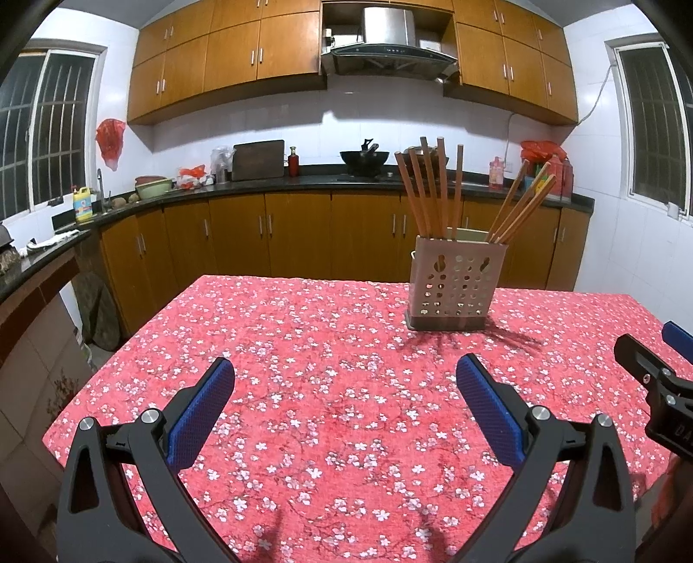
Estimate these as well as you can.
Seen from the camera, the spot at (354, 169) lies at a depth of 156.1cm.
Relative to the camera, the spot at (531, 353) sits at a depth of 31.4cm.
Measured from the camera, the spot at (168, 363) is 29.1cm away.
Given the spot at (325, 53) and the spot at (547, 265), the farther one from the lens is the spot at (547, 265).
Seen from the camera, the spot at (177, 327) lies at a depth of 36.8cm.
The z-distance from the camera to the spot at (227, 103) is 162.3cm.
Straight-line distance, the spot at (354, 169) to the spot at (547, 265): 149.4cm.
